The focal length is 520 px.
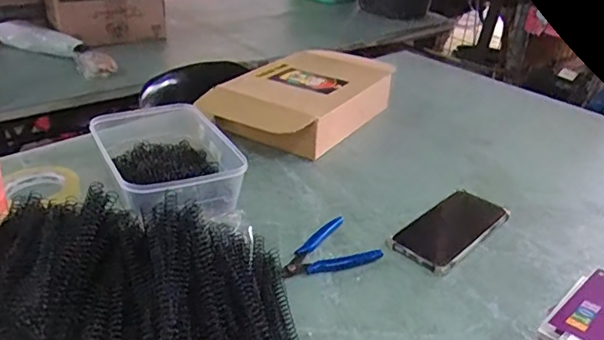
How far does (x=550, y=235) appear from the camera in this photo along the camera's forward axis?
0.697m

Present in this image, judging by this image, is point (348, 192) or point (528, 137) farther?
point (528, 137)

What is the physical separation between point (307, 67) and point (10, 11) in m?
1.370

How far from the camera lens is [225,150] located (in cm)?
76.3

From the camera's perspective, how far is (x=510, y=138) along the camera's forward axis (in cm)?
96.6

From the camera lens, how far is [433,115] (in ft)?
3.421

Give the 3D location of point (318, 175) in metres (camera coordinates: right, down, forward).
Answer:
(0.025, 0.008, 0.797)

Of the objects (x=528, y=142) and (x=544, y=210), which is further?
(x=528, y=142)

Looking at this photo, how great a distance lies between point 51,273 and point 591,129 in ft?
3.260

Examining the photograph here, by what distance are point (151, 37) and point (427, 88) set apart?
49.75 inches

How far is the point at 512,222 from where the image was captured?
0.712m

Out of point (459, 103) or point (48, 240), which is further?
point (459, 103)

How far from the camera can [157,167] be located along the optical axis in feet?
2.256

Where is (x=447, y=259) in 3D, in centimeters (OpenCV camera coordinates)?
(17.4, 10.8, 62.9)

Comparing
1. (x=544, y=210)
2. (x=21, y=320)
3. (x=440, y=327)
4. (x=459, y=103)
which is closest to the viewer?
(x=21, y=320)

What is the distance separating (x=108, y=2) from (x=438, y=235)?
1607mm

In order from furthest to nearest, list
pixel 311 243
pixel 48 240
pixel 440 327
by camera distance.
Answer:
pixel 311 243 → pixel 440 327 → pixel 48 240

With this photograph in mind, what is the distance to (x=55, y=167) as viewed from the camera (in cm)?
77.5

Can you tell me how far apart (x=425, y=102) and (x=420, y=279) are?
58.4 cm

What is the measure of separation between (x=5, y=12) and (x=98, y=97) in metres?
0.704

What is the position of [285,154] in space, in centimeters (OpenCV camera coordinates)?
(-2.6, -2.5, 86.4)

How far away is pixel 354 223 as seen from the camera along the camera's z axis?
2.297ft

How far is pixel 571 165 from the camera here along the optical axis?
35.07 inches
